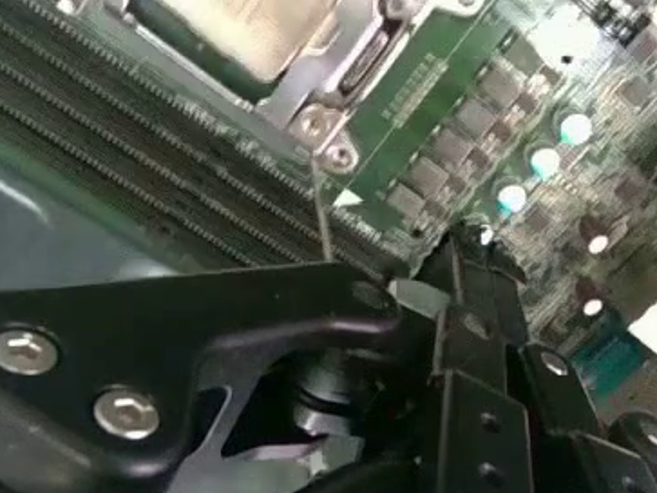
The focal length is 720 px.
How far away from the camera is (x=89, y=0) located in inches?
7.83

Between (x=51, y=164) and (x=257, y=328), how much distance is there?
151 mm

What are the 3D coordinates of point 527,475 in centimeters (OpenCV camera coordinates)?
(2.4, 2.7, 8.1)

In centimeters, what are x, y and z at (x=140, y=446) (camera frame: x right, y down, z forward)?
(-1.8, 1.9, 6.9)

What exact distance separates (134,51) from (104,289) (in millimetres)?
132

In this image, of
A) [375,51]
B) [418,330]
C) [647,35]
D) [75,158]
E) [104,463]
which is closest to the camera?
[104,463]

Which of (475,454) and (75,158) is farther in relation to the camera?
(75,158)

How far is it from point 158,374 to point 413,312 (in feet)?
0.175

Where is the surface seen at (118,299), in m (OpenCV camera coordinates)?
(-0.024, 0.006, 0.087)

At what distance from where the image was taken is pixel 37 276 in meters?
0.201

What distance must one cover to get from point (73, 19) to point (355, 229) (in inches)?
3.70

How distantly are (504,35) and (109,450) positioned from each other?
0.161 metres

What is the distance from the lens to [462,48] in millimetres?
196

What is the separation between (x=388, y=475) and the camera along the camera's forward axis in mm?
82

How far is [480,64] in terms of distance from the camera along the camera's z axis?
197mm

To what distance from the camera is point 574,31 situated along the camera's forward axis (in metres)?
0.190

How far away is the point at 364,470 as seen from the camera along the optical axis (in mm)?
82

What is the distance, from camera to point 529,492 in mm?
78

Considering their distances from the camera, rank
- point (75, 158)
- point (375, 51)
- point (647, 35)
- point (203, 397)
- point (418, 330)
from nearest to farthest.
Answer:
point (203, 397) < point (418, 330) < point (647, 35) < point (375, 51) < point (75, 158)

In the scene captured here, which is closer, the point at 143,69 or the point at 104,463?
the point at 104,463

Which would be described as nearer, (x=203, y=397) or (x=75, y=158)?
(x=203, y=397)

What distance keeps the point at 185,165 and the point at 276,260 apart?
3.9cm

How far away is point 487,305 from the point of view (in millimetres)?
131
